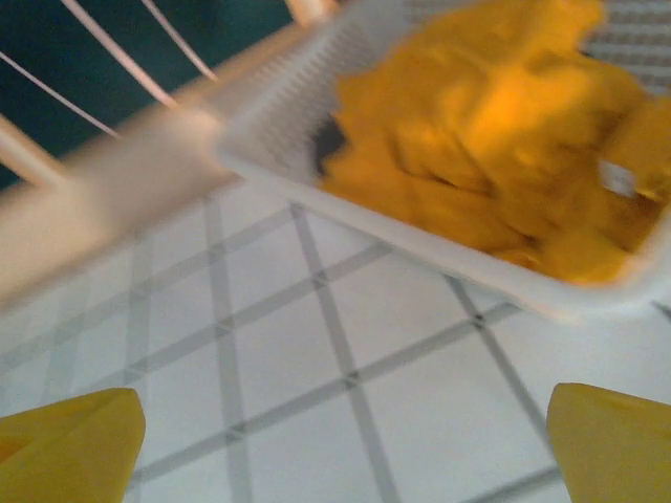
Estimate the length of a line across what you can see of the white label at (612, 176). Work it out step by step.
True size: about 1.8 cm
Opposite edges: (600, 171), (634, 187)
Size in the image = sqrt((634 - 600)^2 + (187 - 171)^2) = 38 px
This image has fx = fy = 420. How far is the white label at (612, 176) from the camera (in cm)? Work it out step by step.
Depth = focal length * true size / size in the image = 420 * 1.8 / 38 = 19.9 cm
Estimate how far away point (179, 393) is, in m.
0.35
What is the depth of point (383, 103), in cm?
31.7
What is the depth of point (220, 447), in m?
0.31
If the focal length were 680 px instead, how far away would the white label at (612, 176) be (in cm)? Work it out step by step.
Depth = focal length * true size / size in the image = 680 * 1.8 / 38 = 32.2 cm
